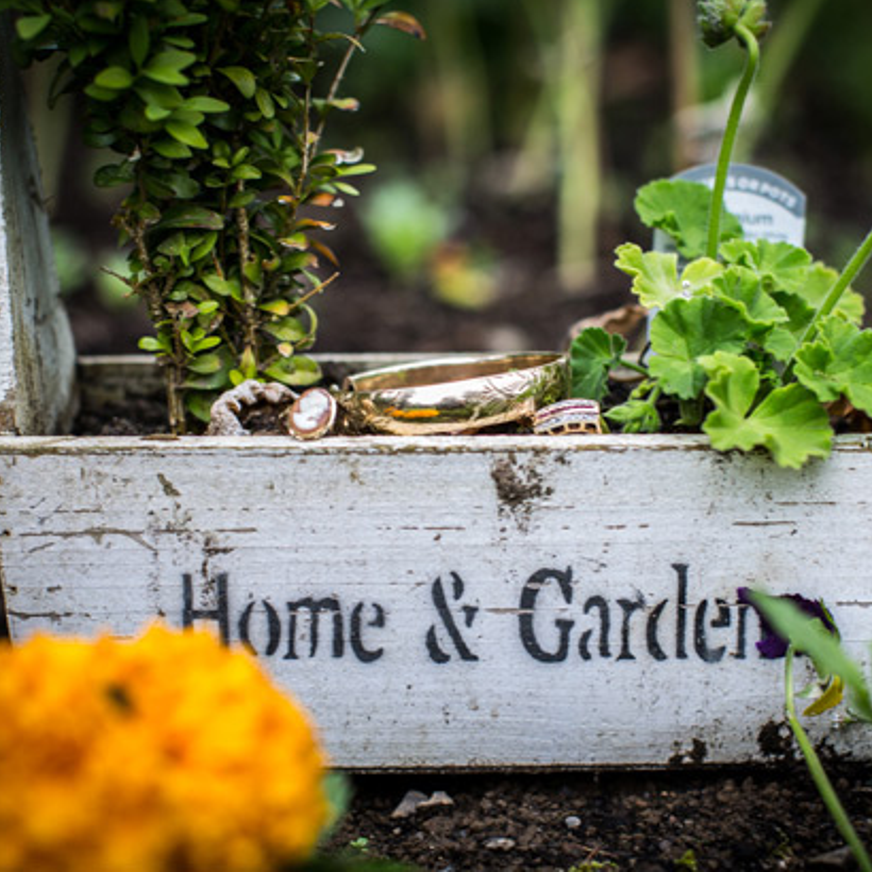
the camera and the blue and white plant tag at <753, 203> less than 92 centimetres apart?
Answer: yes
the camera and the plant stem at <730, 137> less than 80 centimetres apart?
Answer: yes
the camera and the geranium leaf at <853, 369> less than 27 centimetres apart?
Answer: no
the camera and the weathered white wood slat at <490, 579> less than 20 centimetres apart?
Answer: no
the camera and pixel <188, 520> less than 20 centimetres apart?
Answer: no
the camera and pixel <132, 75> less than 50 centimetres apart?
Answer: yes
